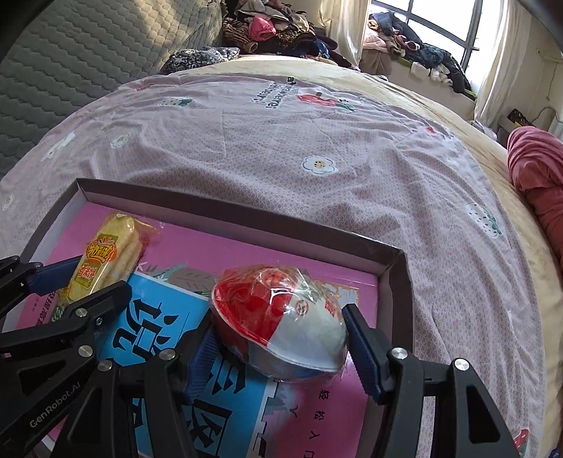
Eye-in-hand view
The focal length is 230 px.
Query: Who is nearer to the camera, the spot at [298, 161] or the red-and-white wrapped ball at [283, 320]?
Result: the red-and-white wrapped ball at [283, 320]
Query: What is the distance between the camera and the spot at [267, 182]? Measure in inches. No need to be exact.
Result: 8 inches
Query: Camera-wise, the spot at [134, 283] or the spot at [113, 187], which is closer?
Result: the spot at [134, 283]
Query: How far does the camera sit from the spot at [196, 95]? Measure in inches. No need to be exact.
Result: 14 inches
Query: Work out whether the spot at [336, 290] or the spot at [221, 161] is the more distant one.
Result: the spot at [221, 161]
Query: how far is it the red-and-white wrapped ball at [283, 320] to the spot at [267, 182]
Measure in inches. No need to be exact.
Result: 6 inches
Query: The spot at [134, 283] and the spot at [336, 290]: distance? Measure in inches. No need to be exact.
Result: 6 inches
